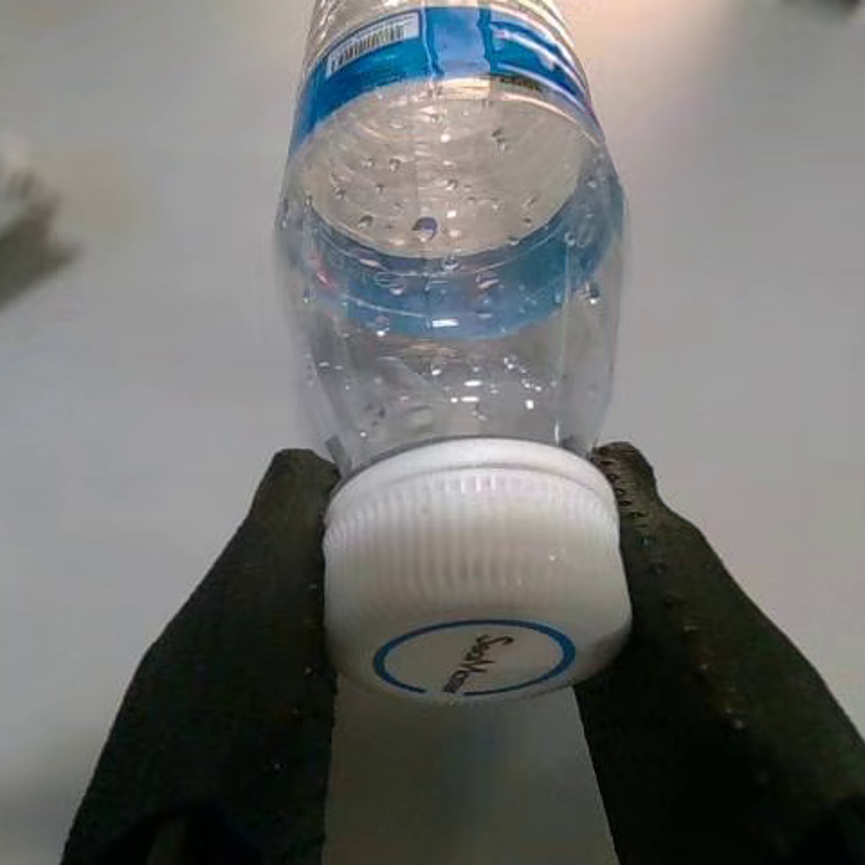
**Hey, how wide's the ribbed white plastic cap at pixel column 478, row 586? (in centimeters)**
2.8 cm

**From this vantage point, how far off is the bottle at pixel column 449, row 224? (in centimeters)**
9.3 cm

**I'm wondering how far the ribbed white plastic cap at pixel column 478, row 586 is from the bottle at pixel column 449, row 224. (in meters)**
0.049 m

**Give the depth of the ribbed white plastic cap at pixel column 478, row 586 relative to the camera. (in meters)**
0.065 m

